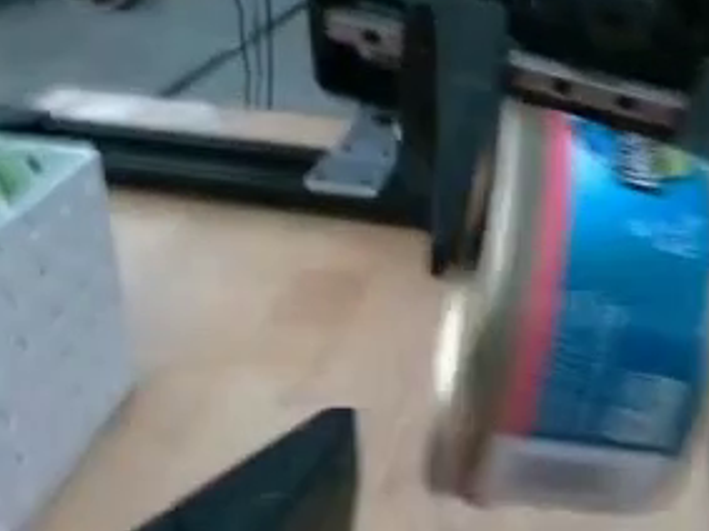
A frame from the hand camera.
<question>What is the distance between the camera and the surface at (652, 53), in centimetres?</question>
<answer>21.9 cm</answer>
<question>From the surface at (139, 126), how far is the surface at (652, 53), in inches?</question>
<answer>20.0 in</answer>
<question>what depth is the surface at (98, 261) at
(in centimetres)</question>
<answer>36.5 cm</answer>
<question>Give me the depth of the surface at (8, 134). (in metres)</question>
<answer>0.647 m</answer>
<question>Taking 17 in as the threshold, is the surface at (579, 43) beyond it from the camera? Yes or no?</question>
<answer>no</answer>
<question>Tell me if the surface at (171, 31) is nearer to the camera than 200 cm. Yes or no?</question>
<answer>no</answer>
